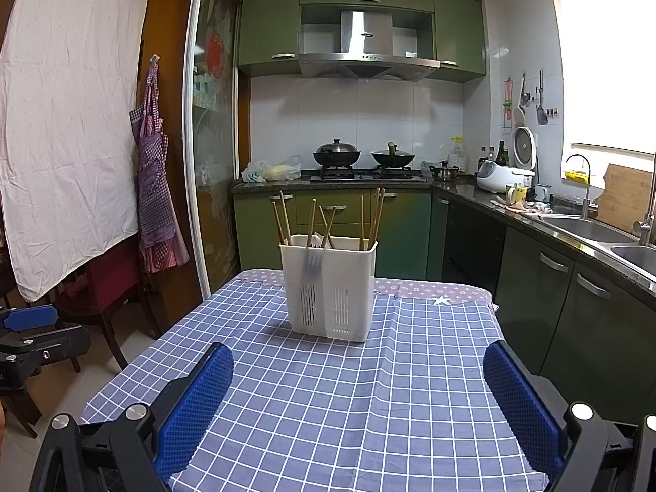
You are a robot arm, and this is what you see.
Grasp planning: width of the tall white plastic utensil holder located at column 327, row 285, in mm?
That'd be about 140 mm.
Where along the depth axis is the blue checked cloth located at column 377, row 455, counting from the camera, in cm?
28.8 cm.
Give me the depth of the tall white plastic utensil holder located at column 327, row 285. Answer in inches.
It's roughly 18.2 in from the lens.
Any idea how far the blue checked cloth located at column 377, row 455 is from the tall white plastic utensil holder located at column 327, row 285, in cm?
I get 25.4 cm.
